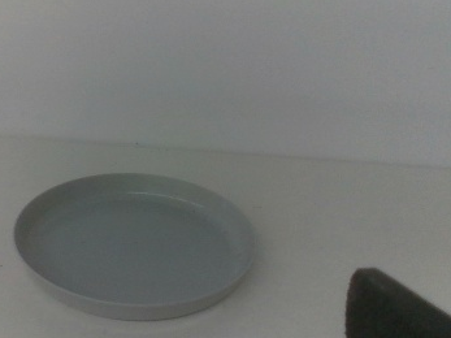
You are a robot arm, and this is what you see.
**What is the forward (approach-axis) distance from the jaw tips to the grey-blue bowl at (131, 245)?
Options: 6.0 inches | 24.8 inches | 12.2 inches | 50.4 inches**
12.2 inches

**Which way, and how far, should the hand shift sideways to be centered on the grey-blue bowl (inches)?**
left: 0.6 inches

